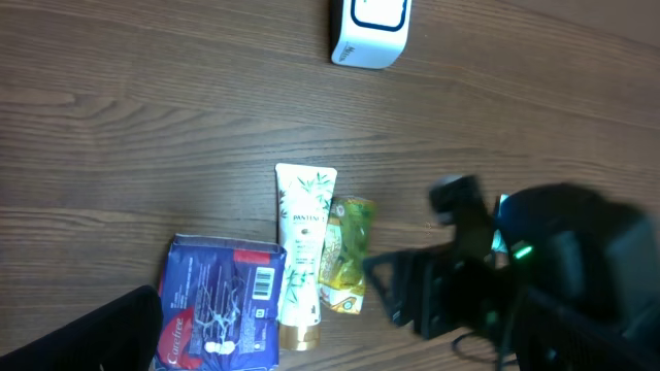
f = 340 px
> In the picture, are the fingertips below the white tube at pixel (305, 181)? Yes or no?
Yes.
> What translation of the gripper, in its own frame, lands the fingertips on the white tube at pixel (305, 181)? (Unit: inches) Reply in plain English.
The TCP reaches the white tube at pixel (305, 181) after a tool-frame translation of 1.3 in to the left, 4.1 in down and 11.9 in forward.
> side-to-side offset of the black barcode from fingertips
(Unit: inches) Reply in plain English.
2.8 in to the left, roughly.
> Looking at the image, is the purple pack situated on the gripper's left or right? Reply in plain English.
Left for the purple pack.
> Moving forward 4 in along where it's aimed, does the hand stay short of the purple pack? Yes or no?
Yes.
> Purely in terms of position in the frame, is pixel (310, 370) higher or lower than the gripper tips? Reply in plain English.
Pixel (310, 370) is lower in the frame.
